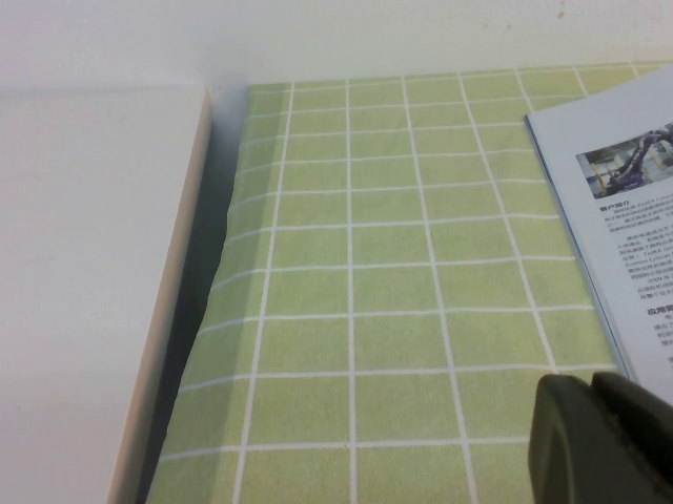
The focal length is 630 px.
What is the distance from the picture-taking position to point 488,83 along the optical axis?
557 millimetres

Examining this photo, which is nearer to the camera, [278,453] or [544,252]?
[278,453]

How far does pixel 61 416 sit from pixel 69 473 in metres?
0.034

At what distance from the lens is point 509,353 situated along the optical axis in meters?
0.319

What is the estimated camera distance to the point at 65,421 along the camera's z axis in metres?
0.307

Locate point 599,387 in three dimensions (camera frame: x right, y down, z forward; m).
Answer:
(0.043, 0.021, 0.103)

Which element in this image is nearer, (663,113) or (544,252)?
(544,252)

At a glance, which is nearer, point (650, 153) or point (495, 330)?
point (495, 330)

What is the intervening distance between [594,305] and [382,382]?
125 millimetres

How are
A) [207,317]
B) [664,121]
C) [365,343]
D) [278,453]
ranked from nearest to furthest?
1. [278,453]
2. [365,343]
3. [207,317]
4. [664,121]

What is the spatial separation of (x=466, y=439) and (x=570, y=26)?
1.375 feet

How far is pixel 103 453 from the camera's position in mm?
293

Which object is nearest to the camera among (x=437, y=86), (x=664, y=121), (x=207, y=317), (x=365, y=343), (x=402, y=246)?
(x=365, y=343)

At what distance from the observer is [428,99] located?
543 millimetres

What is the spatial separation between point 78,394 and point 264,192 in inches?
7.46

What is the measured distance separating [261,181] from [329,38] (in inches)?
7.04

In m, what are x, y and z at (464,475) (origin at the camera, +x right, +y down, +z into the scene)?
(0.056, 0.091, 0.270)

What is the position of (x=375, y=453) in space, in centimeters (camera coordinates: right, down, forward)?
(1.9, 8.5, 28.0)

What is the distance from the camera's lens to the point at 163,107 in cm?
56.6

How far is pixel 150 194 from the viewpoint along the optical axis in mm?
458

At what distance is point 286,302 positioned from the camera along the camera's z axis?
0.358 metres

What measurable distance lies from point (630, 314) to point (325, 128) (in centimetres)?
27.7

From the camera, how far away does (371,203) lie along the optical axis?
1.406 feet
